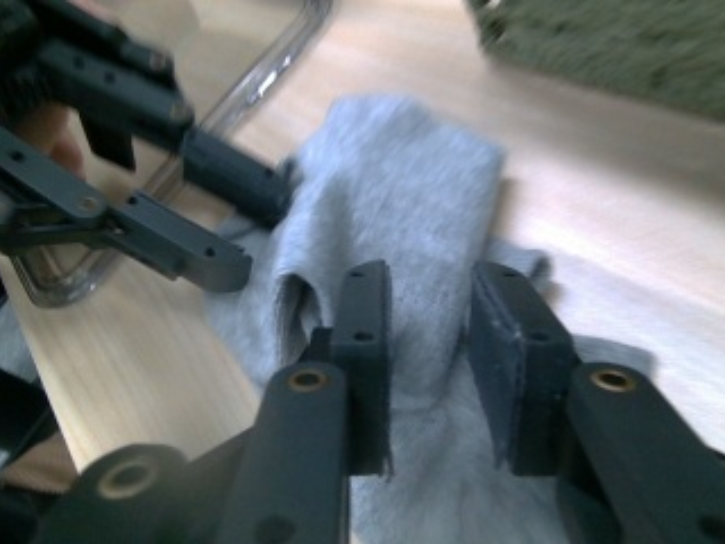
**Question:** What is the range offset of pixel x=229, y=48 behind pixel x=114, y=143?
(1) 2 inches (2) 4 inches
**Answer:** (1)

**Question:** Find the distance between pixel x=114, y=143 and pixel x=513, y=318.
(1) 7 inches (2) 11 inches
**Answer:** (1)

**Question:** how far between pixel x=429, y=200 and pixel x=168, y=146
Roughly is fine.
**Answer:** 4 inches

**Question:** Does pixel x=168, y=146 lie beyond 16 inches of the camera?
(1) No (2) Yes
**Answer:** (1)

**Question:** please estimate depth for pixel x=429, y=200
(1) 10 inches (2) 5 inches
**Answer:** (2)

